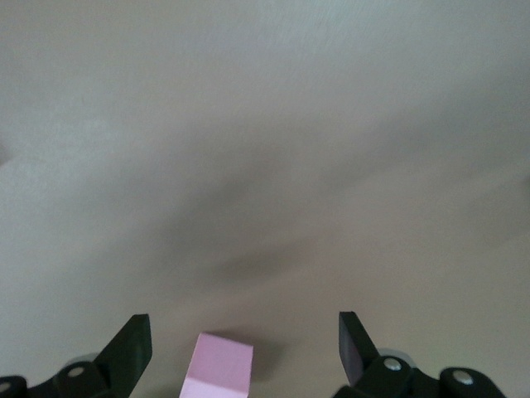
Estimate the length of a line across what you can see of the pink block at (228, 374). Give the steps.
Physical size: about 6.2 cm
Edges: (190, 364), (250, 381)
Size in pixels = sqrt((250 - 190)^2 + (381 - 364)^2) = 62 px
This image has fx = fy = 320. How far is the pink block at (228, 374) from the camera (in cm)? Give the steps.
Distance from the camera = focal length * physical size / size in pixels = 320 * 6.2 / 62 = 32.0 cm
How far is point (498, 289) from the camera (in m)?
0.323
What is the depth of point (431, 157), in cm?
27.3
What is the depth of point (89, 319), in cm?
34.9
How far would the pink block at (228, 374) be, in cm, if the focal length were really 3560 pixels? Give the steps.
Distance from the camera = focal length * physical size / size in pixels = 3560 * 6.2 / 62 = 356.0 cm
